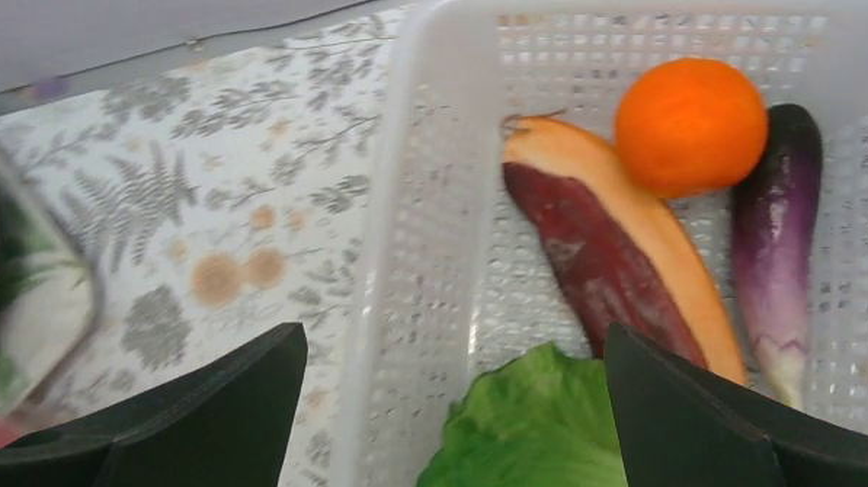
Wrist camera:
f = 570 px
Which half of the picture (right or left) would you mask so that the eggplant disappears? right
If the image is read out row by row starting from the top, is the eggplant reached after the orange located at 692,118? yes
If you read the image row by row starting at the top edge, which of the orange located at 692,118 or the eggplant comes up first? the orange
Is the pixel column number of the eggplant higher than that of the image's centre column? yes
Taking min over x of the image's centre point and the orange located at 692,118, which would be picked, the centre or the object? the centre
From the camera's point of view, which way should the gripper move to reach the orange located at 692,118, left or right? right
